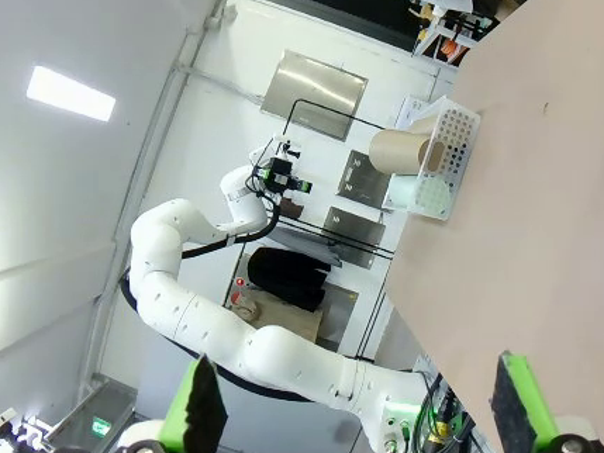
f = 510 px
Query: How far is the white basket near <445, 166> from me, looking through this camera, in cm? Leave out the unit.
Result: 82
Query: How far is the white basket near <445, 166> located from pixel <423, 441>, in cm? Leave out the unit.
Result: 50
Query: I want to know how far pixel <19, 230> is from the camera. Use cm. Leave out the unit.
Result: 260
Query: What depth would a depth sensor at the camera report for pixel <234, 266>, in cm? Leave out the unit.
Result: 434
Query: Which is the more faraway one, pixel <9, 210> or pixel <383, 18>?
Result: pixel <383, 18>
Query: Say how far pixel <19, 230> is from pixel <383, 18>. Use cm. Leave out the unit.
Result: 338
